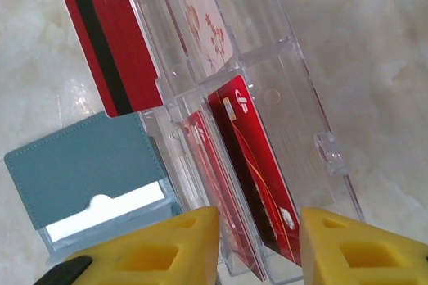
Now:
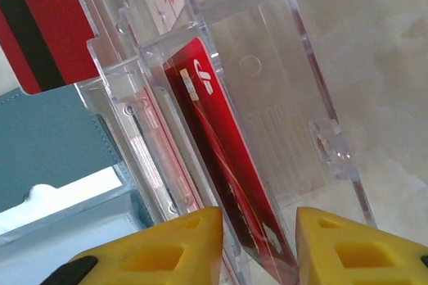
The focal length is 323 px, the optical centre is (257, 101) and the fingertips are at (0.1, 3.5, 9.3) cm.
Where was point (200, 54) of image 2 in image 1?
[241, 85]
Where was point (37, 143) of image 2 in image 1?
[101, 160]
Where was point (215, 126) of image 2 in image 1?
[248, 138]
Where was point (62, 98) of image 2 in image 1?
[124, 125]
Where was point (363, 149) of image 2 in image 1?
[365, 171]
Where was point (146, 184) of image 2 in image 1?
[184, 197]
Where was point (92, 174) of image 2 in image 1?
[141, 187]
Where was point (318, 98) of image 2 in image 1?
[318, 117]
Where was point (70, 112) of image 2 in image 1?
[129, 136]
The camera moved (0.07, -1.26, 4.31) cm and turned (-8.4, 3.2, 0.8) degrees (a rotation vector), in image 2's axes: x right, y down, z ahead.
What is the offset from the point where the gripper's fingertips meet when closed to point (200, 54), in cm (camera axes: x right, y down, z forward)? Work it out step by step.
Same point in image 1: (241, 85)
Lens distortion: small
Corrected for the turn = (241, 85) rotated by (8.4, -3.2, -0.8) degrees = (222, 37)
Shift in x = 222 - 200 = 22 px
Pixels from centre = 222 - 257 = -35 px
Depth = (focal length * move right - pixels from centre * move ahead) / shift = (323 * 0.07 - (-35) * 4.31) / 22 = (22.61 - (-150.85)) / 22 = 173.46 / 22 = 7.9 cm
Right of the camera = (x - centre x) * depth / focal length = (200 - 257) * 7.9 / 323 = -1.4 cm
Down from the camera = (y - centre y) * depth / focal length = (54 - 101) * 7.9 / 323 = -1.1 cm
Offset = (right, down, depth) - fingertips = (-1.4, -1.1, 7.9) - (0.1, 3.5, 9.3) = (-1.5, -4.6, -1.4) cm
Between the fingers? no
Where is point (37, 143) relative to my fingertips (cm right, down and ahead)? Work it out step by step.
Same point in image 1: (101, 160)
Lens distortion: small
Corrected for the turn = (101, 160) rotated by (8.4, -3.2, -0.8) degrees = (81, 115)
Shift in x = 81 - 37 = 44 px
Pixels from centre = 81 - 257 = -176 px
Depth = (focal length * move right - pixels from centre * move ahead) / shift = (323 * 0.07 - (-176) * 4.31) / 44 = (22.61 - (-758.56)) / 44 = 781.17 / 44 = 17.8 cm
Right of the camera: about -12.3 cm
Down from the camera: about 2.3 cm
Offset = (right, down, depth) - fingertips = (-12.3, 2.3, 17.8) - (0.1, 3.5, 9.3) = (-12.4, -1.2, 8.5) cm
Between the fingers? no
